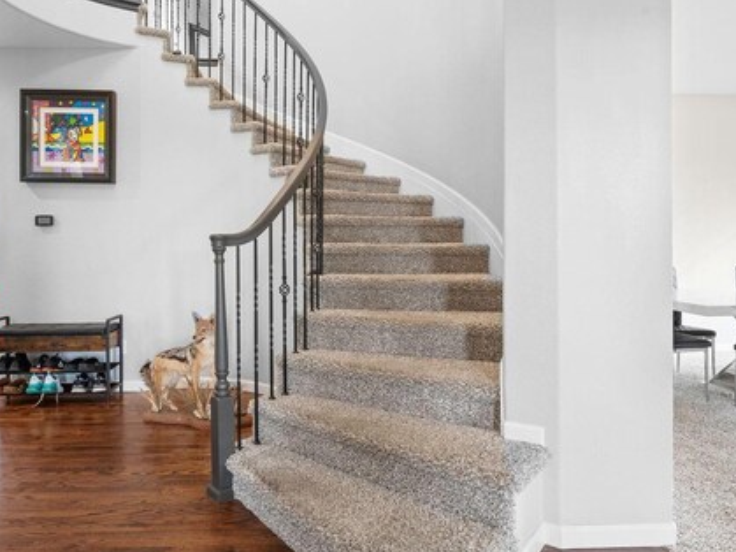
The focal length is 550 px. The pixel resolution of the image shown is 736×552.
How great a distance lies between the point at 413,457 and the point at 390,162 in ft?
10.4

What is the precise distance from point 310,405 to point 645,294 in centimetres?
141

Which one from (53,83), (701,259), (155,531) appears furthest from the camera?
(701,259)

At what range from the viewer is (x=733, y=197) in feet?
22.9

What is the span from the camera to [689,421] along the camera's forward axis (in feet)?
12.2

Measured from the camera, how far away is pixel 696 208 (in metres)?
6.92

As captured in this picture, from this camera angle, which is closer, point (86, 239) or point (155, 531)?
point (155, 531)

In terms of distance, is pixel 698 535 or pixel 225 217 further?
pixel 225 217

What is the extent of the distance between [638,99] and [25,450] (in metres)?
3.38

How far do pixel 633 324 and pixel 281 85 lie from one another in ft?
12.4

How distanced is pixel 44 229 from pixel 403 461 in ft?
11.6

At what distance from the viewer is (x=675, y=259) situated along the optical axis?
6.88m

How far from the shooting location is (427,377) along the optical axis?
2316 millimetres

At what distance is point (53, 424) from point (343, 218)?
229 centimetres

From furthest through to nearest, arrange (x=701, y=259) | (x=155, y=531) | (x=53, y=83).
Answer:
(x=701, y=259), (x=53, y=83), (x=155, y=531)

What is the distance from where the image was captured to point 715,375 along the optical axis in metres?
5.01

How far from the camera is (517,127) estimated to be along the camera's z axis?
2.09 metres

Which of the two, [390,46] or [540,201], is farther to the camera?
[390,46]

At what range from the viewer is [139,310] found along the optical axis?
13.7ft

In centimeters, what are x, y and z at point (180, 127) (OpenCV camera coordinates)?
(-147, -115, 413)

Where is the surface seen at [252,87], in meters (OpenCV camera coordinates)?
(-1.10, -1.77, 5.07)

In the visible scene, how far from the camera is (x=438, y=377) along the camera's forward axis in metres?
2.31

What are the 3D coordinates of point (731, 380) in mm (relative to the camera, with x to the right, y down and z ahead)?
(2969, 862, 4778)
